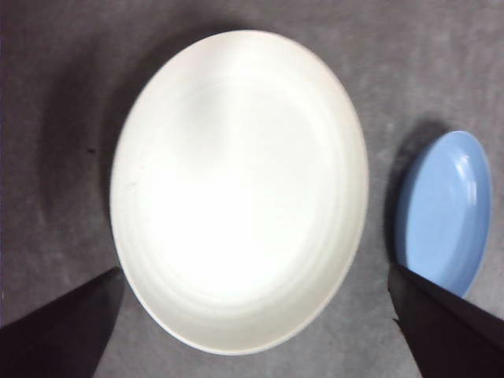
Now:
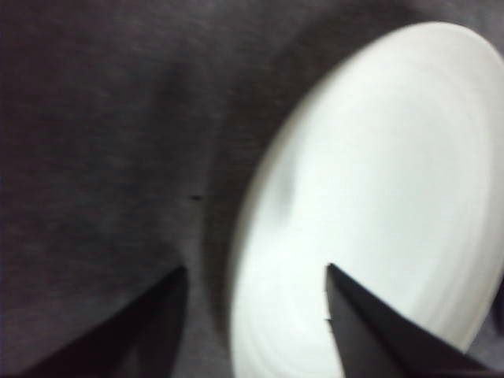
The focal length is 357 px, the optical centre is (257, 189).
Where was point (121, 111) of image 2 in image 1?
[32, 92]
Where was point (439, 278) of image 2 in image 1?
[319, 228]
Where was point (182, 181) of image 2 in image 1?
[79, 138]
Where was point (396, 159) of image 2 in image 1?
[256, 131]
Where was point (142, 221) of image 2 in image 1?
[52, 164]
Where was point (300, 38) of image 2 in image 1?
[158, 47]
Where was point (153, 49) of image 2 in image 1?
[51, 54]
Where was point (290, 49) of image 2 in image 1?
[152, 54]
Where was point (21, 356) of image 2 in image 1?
out of view
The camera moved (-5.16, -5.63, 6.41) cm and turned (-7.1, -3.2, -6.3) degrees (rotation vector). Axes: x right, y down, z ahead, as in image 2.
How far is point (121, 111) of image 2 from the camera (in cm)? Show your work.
Match in image 1: (32, 92)
Lens distortion: small
With the camera's turn undone = (32, 92) rotated by (7.1, 3.2, 6.3) degrees = (64, 23)
Shift in y = 23 − 111 = -88 px
Pixels from centre = 23 − 189 = -166 px
Depth = (focal length × move down − pixels from centre × move ahead) ÷ shift = (357 × (-5.63) − (-166) × 6.41) ÷ (-88) = (-2009.91 − (-1064.06)) ÷ (-88) = -945.85 ÷ (-88) = 10.7 cm
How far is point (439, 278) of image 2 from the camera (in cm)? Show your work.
Match in image 1: (319, 228)
Lens distortion: small
With the camera's turn undone = (319, 228) rotated by (7.1, 3.2, 6.3) degrees = (337, 192)
Shift in x = 337 − 439 = -102 px
Pixels from centre = 337 − 257 = 80 px
Depth = (focal length × move right − pixels from centre × move ahead) ÷ shift = (357 × (-5.16) − 80 × 6.41) ÷ (-102) = (-1842.12 − 512.8) ÷ (-102) = -2354.92 ÷ (-102) = 23.1 cm
